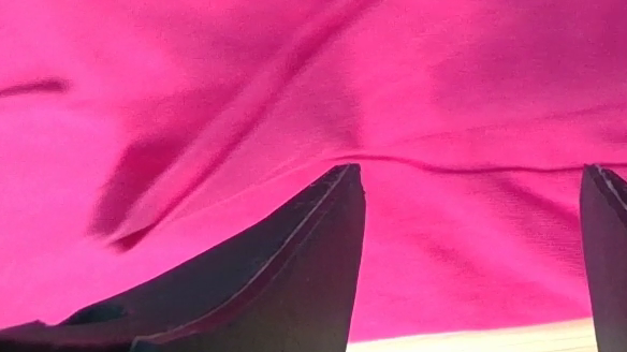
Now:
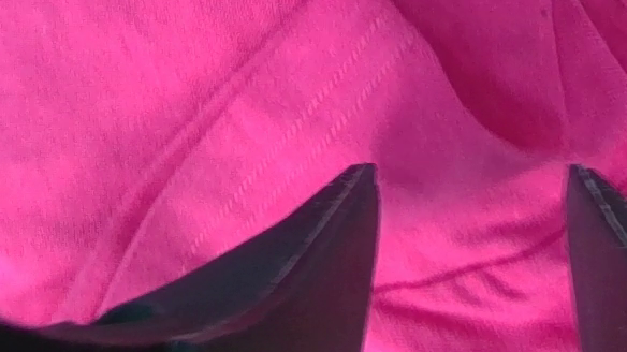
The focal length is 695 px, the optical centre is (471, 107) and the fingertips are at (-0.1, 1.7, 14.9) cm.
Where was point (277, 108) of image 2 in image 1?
out of view
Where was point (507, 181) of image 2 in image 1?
out of view
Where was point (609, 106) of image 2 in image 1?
out of view
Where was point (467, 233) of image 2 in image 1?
[607, 132]
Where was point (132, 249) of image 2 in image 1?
[302, 75]
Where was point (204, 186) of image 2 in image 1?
[385, 30]
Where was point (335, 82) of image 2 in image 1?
out of view
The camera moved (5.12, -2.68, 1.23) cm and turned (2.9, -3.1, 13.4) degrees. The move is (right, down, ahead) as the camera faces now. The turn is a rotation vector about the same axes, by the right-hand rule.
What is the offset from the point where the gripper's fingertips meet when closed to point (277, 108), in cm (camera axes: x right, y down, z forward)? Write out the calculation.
Same point in image 1: out of view, so can't triangulate
Depth ≈ 16.6 cm
Right of the camera = (x − centre x) × depth / focal length = (277 − 471) × 16.6 / 695 = -4.6 cm
Down from the camera = (y − centre y) × depth / focal length = (108 − 107) × 16.6 / 695 = 0.0 cm
From the fingertips = (right, down, depth) − fingertips = (-4.6, 0.0, 16.6) − (-0.1, 1.7, 14.9) = (-4.5, -1.7, 1.7) cm
Would closing now pinch that exact spot? no
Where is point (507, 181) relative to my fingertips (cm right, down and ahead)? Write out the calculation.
Same point in image 1: out of view, so can't triangulate
Depth ≈ 16.5 cm
Right of the camera = (x − centre x) × depth / focal length = (507 − 471) × 16.5 / 695 = 0.9 cm
Down from the camera = (y − centre y) × depth / focal length = (181 − 107) × 16.5 / 695 = 1.8 cm
From the fingertips = (right, down, depth) − fingertips = (0.9, 1.8, 16.5) − (-0.1, 1.7, 14.9) = (1.0, 0.1, 1.6) cm
Would closing now pinch that exact spot? maybe
